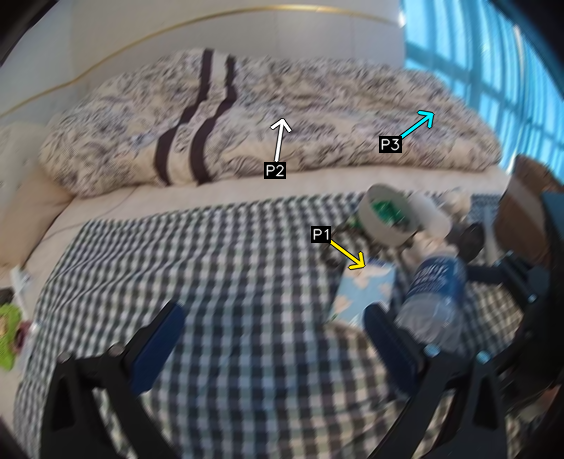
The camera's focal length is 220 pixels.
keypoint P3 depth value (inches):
16.6
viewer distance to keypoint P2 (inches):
17.3
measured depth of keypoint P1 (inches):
7.7
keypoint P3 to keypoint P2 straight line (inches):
17.5
